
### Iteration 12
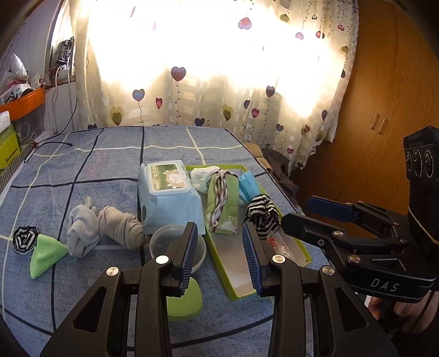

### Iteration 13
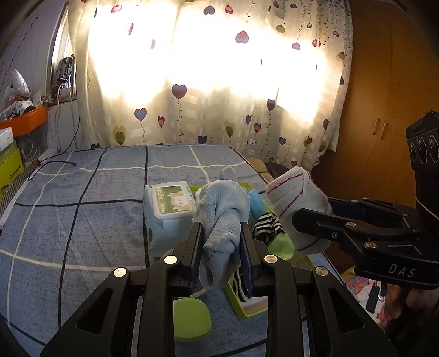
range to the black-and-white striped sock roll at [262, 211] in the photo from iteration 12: 29 centimetres.
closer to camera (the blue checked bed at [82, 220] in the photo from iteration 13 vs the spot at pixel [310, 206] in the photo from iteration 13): The spot at pixel [310, 206] in the photo from iteration 13.
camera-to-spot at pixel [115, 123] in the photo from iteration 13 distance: 52 centimetres.
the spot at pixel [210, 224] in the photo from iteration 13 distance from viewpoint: 11 centimetres.
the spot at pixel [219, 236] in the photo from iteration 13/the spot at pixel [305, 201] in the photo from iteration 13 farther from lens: The spot at pixel [305, 201] in the photo from iteration 13.
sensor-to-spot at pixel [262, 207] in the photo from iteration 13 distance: 32 centimetres.
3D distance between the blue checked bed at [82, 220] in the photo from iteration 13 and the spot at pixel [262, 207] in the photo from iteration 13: 37 centimetres.
